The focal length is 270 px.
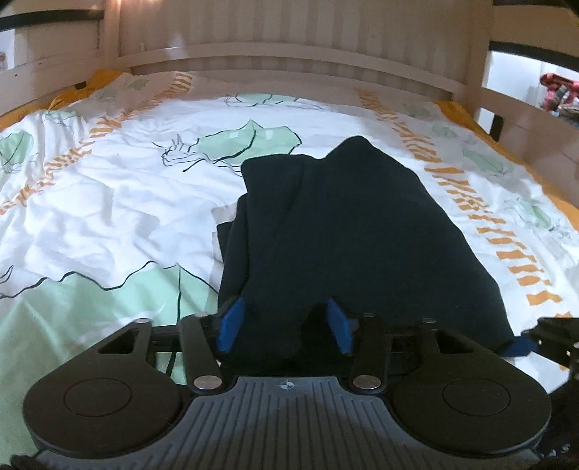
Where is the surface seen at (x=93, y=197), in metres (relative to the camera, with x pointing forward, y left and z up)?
(0.298, 0.266, 0.061)

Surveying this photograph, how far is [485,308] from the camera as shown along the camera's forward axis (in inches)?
5.37

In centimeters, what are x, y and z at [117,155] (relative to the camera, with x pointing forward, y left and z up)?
(43.0, 33.0, 16.9)

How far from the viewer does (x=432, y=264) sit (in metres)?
0.17

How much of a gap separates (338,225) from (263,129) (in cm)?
44.9

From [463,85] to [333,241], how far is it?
1413mm

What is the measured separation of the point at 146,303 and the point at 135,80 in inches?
48.20

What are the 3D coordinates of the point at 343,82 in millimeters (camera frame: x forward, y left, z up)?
(1061, -265, 732)

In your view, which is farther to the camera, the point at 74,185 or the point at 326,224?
the point at 74,185

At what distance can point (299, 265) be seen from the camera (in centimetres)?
16.8

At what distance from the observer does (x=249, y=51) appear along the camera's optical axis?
39.08 inches

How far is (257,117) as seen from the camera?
0.63 metres

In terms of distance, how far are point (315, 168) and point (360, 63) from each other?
1.12m

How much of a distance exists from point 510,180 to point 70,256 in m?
0.86

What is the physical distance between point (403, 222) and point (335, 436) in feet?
0.60

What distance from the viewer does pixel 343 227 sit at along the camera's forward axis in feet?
0.63

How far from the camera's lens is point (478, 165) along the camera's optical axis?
54.8 centimetres

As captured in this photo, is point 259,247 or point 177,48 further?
point 177,48

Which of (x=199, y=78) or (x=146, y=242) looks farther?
(x=199, y=78)

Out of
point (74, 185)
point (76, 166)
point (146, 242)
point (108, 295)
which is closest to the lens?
point (108, 295)

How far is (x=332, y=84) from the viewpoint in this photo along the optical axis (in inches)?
41.65

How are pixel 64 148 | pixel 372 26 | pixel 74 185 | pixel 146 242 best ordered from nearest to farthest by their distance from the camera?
pixel 146 242 → pixel 74 185 → pixel 64 148 → pixel 372 26

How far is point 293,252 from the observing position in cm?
17.6
